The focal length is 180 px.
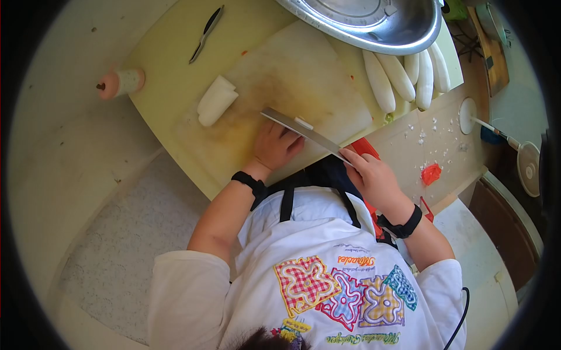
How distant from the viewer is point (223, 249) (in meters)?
0.28

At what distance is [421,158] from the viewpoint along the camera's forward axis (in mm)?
1338

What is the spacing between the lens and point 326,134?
42.2 cm

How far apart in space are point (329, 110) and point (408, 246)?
0.34 metres

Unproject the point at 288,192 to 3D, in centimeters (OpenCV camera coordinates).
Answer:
(2.1, 4.0, 42.1)

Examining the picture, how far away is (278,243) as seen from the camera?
26.7 cm

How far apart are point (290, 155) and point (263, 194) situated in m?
0.12

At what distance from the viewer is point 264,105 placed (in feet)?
1.25

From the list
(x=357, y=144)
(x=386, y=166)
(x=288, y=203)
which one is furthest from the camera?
(x=357, y=144)

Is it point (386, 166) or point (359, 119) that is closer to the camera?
point (386, 166)

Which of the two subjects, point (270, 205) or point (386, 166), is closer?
point (386, 166)

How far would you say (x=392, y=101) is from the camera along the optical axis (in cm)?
34.0

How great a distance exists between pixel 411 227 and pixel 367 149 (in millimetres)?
716

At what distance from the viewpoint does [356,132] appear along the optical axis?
1.380ft

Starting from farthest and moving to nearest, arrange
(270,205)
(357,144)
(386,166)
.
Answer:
(357,144), (270,205), (386,166)

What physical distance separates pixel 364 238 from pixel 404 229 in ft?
0.29

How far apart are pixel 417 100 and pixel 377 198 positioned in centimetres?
32.2

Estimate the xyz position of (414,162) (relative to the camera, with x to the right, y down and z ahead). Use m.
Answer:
(1.291, -0.123, 1.358)

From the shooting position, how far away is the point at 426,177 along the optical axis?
1.41m

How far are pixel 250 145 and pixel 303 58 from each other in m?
0.24

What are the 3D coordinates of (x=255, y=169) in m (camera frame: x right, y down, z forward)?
(-0.053, -0.012, 0.398)

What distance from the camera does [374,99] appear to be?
0.37 m

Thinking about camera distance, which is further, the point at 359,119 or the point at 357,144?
the point at 357,144
